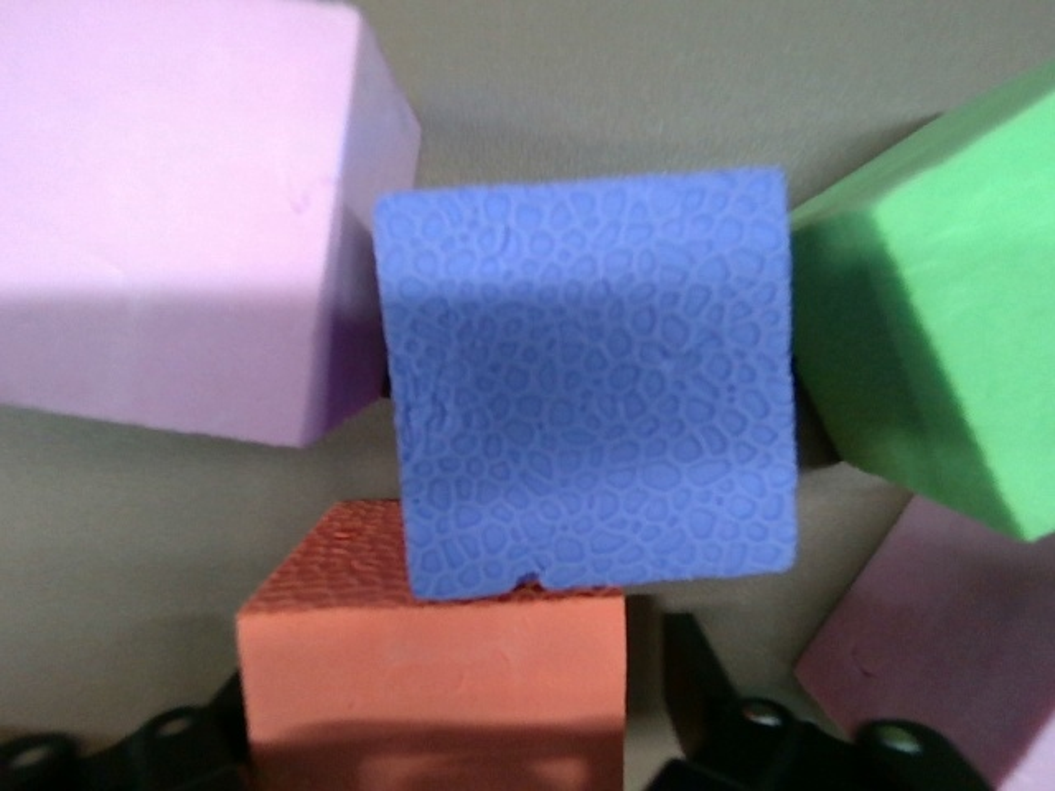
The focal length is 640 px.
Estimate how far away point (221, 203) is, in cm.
8.7
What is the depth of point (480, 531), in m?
0.09
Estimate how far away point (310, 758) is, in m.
0.10
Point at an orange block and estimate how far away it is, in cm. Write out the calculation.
Location: (431, 686)
Opposite edges: (238, 645), (627, 645)
Size in the image = 627 - 238 = 389 px
Real size ≈ 5.9 cm
Distance from the camera = focal length × real size / size in the image = 640 × 5.9 / 389 = 9.7 cm
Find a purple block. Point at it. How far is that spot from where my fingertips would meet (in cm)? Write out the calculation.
Where the fingertips would meet: pixel (489, 630), depth ≈ 16.4 cm
Purple block: pixel (592, 384), depth ≈ 8.9 cm
Forward = object depth - fingertip depth = 8.9 - 16.4 = -7.5 cm
Right of the fingertips ≈ 1.9 cm
Down from the fingertips ≈ -6.2 cm
Total distance = √(forward² + right² + down²) = √((-7.5)² + 1.9² + (-6.2)²) = 9.9 cm
